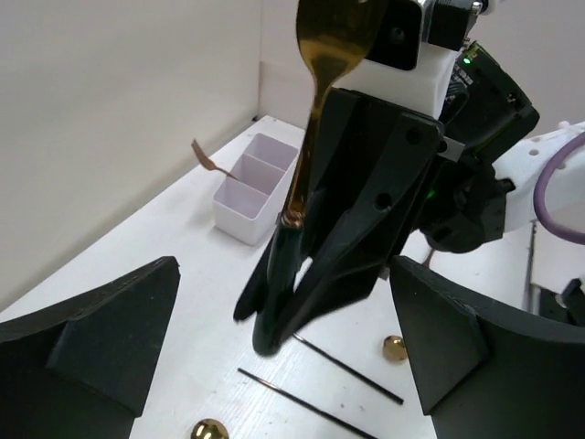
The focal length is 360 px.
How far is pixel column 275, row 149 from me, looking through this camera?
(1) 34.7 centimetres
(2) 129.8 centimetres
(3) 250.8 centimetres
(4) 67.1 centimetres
(4) 67.1 centimetres
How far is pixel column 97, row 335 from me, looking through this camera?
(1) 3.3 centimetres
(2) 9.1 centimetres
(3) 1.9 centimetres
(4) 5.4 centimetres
(2) 9.1 centimetres
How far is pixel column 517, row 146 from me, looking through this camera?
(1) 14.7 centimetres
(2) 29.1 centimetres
(2) 29.1 centimetres
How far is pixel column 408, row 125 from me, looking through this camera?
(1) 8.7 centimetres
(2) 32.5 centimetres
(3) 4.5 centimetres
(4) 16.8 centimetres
(4) 16.8 centimetres
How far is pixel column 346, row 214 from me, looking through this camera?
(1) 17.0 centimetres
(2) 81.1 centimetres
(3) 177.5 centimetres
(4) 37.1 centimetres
(1) 17.0 centimetres
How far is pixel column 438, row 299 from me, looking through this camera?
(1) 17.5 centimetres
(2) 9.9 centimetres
(2) 9.9 centimetres
